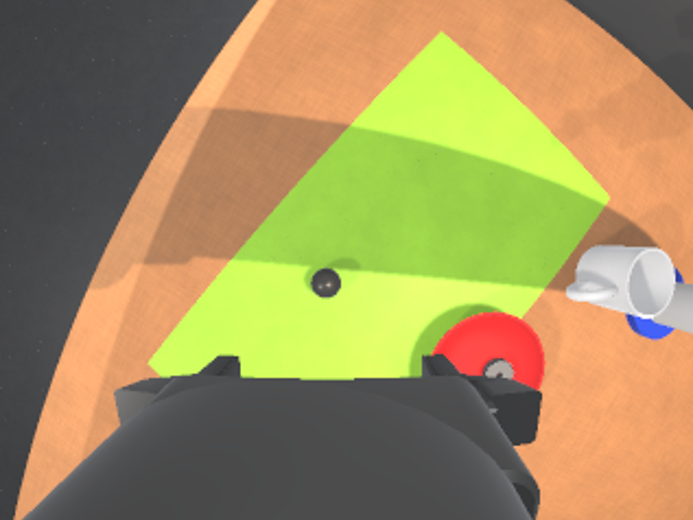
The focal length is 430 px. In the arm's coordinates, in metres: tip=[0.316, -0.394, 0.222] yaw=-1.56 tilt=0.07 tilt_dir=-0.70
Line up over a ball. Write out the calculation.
Ball: at (326, 282)
Spot straight below the gripper: (332, 289)
Offset right in the picture ≈ -0.006 m
Offset up in the picture ≈ 0.006 m
Picture right, in the arm's axes = (cos(yaw), sin(yaw)) = (cos(-1.56), sin(-1.56)) = (0.011, -1.000)
Picture up, in the arm's axes = (-sin(yaw), cos(yaw)) = (1.000, 0.011)
Move = offset right * picture right + offset up * picture up = -0.006 * (0.011, -1.000) + 0.006 * (1.000, 0.011) = (0.006, 0.006) m
Target = tip + move = (0.316, -0.394) + (0.006, 0.006) = (0.322, -0.388) m
Distance to move = sqrt(0.006^2 + 0.006^2) = 0.008 m
Lined up before moving (within 0.02 m)? 0.008 < 0.02, so yes
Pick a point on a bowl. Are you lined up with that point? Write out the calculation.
Bowl: at (495, 344)
Spot straight below the gripper: (332, 289)
Offset right in the picture ≈ 0.161 m
Offset up in the picture ≈ -0.065 m
Picture right, in the arm's axes = (cos(yaw), sin(yaw)) = (cos(-1.56), sin(-1.56)) = (0.011, -1.000)
Picture up, in the arm's axes = (-sin(yaw), cos(yaw)) = (1.000, 0.011)
Move = offset right * picture right + offset up * picture up = 0.161 * (0.011, -1.000) + (-0.065) * (1.000, 0.011) = (-0.063, -0.162) m
Target = tip + move = (0.316, -0.394) + (-0.063, -0.162) = (0.253, -0.556) m
Distance to move = sqrt((-0.063)^2 + (-0.162)^2) = 0.174 m
Lined up (within 0.02 m)? 0.174 >= 0.02, so no
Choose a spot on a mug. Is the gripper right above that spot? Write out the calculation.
Mug: at (613, 274)
Spot straight below the gripper: (332, 289)
Offset right in the picture ≈ 0.258 m
Offset up in the picture ≈ 0.008 m
Picture right, in the arm's axes = (cos(yaw), sin(yaw)) = (cos(-1.56), sin(-1.56)) = (0.011, -1.000)
Picture up, in the arm's axes = (-sin(yaw), cos(yaw)) = (1.000, 0.011)
Move = offset right * picture right + offset up * picture up = 0.258 * (0.011, -1.000) + 0.008 * (1.000, 0.011) = (0.011, -0.258) m
Target = tip + move = (0.316, -0.394) + (0.011, -0.258) = (0.327, -0.652) m
Distance to move = sqrt(0.011^2 + (-0.258)^2) = 0.258 m
Lined up (within 0.02 m)? 0.258 >= 0.02, so no
